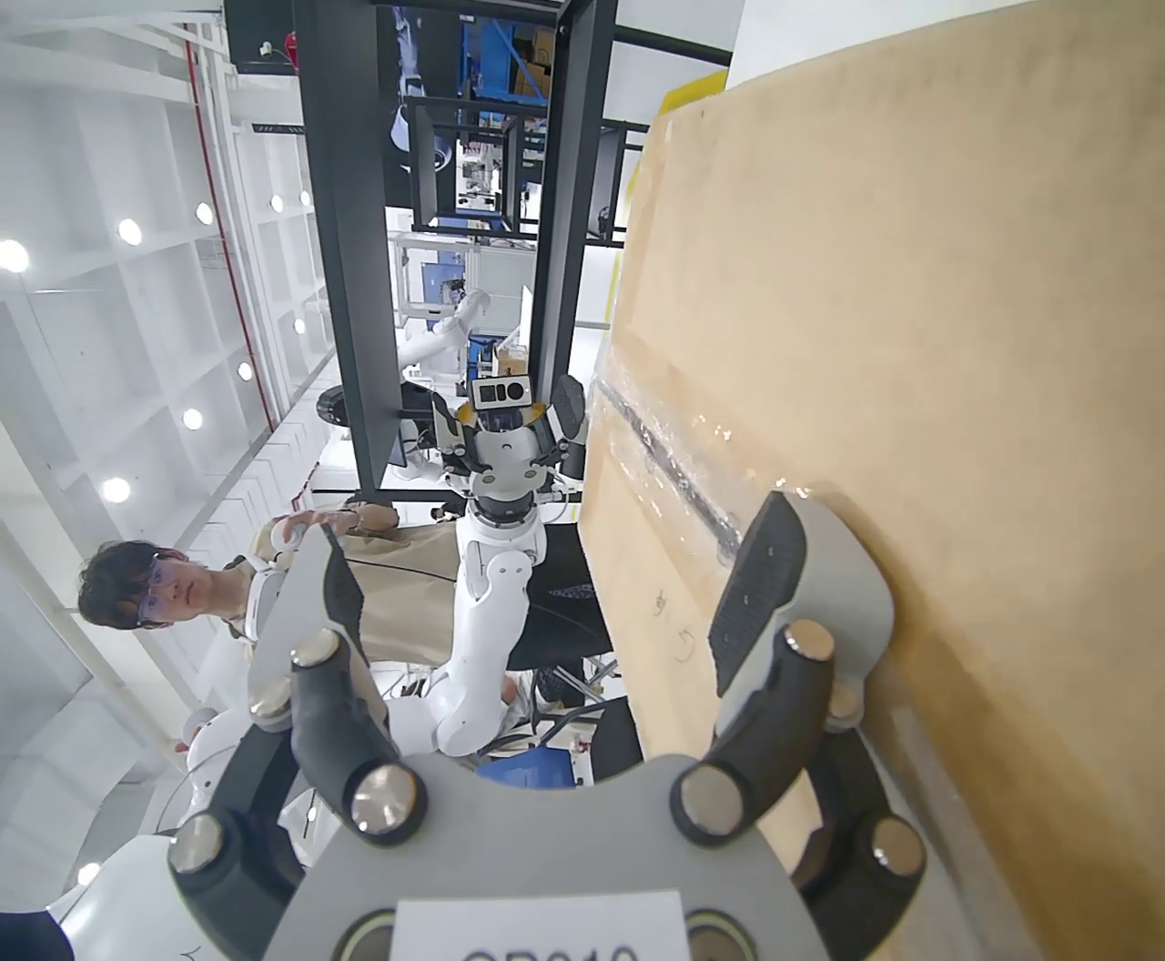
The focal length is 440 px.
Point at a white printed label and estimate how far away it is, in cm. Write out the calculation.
Position in the image: (604, 925)
Edges: (394, 925), (684, 925)
Size in pixels = 684 - 394 = 290 px
Real size ≈ 3.0 cm
Depth = focal length · real size / size in pixels = 440 · 3.0 / 290 = 4.6 cm
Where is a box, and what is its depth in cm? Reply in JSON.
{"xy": [932, 221], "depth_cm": 7.2}
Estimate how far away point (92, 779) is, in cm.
329.4
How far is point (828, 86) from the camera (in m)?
0.09
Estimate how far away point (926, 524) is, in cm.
7.8
